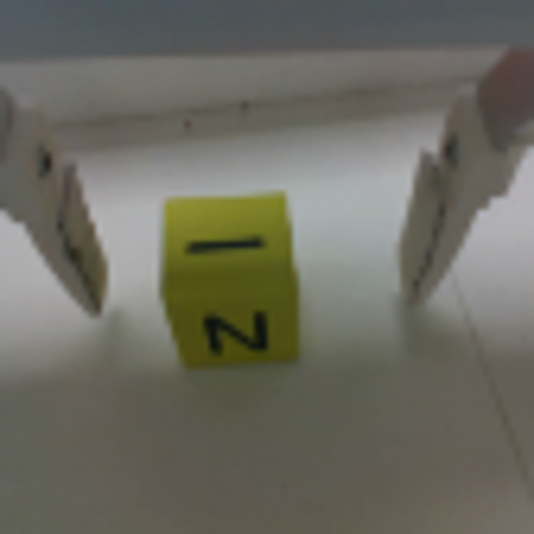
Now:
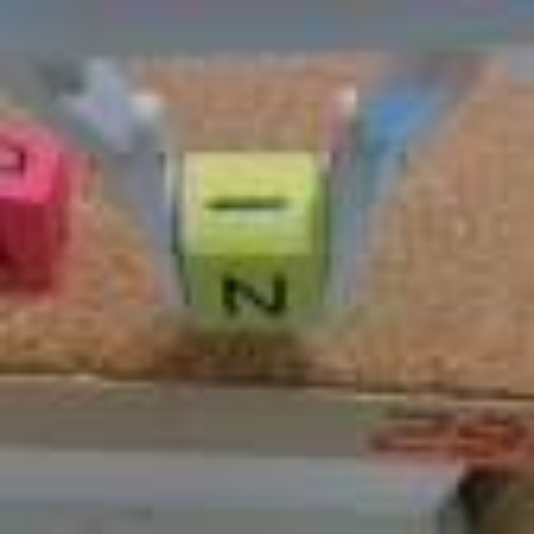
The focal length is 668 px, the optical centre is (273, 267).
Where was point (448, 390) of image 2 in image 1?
out of view
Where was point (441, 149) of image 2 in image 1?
out of view
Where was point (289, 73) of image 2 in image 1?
out of view
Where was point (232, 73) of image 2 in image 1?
out of view
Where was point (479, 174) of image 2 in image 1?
out of view
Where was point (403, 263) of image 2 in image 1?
out of view
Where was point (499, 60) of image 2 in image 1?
out of view
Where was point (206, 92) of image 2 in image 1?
out of view
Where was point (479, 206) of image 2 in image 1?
out of view
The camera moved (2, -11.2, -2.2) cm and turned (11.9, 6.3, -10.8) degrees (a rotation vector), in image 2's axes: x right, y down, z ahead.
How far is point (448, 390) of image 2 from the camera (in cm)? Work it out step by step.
Match in image 1: out of view, so can't triangulate
Depth by eye ≈ 22.2 cm
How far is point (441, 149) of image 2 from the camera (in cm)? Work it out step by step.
Match in image 1: out of view, so can't triangulate
Depth by eye ≈ 33.1 cm
